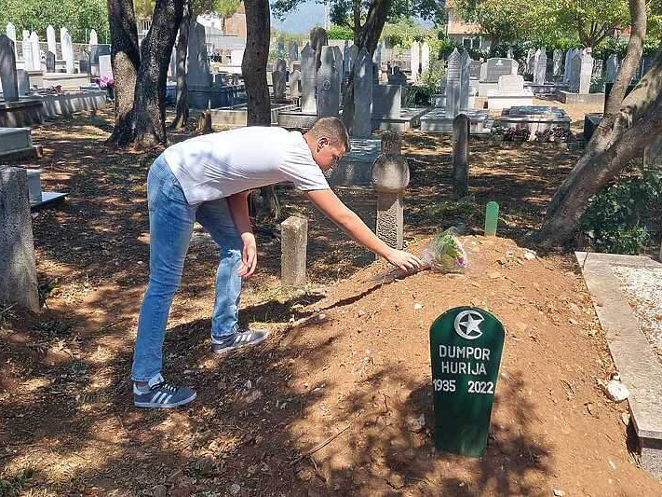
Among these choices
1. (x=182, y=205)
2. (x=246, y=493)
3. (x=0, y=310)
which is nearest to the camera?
(x=246, y=493)

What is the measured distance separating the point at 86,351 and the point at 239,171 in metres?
2.02

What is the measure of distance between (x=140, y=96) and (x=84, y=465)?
1050 centimetres

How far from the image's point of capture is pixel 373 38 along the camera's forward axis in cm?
1738

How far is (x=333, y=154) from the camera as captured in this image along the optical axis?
12.2 feet

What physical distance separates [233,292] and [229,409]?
2.57 ft

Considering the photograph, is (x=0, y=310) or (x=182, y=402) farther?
(x=0, y=310)

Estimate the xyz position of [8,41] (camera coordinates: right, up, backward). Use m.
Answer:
(-6.66, 4.27, -15.07)

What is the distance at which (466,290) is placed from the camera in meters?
4.11

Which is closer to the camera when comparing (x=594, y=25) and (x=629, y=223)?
(x=629, y=223)

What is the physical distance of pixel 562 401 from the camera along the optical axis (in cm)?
349

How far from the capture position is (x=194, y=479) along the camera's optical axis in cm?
330

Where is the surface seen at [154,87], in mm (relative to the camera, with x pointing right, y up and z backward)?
(-3171, 2888, -13055)

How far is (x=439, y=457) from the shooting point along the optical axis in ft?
10.0

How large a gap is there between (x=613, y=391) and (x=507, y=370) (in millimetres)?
618

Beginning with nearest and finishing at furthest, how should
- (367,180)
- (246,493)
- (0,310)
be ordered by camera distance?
1. (246,493)
2. (0,310)
3. (367,180)

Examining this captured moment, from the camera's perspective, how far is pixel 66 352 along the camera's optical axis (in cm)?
488

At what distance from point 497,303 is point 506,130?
12.7 meters

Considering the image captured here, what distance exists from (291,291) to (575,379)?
2.63m

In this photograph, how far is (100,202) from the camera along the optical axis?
902cm

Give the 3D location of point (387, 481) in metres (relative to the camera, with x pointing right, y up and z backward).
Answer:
(0.23, -0.96, -2.98)

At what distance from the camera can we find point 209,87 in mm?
20346

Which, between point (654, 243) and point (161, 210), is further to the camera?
point (654, 243)
